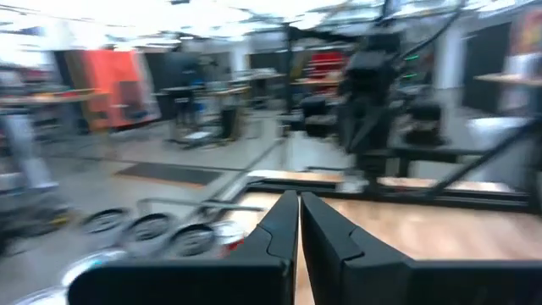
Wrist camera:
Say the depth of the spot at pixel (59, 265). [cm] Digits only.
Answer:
188
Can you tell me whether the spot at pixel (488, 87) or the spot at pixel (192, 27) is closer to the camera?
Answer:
spot at pixel (488, 87)
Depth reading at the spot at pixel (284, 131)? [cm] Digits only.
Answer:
131
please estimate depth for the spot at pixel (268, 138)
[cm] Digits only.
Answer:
497
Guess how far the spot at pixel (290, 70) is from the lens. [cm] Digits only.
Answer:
120
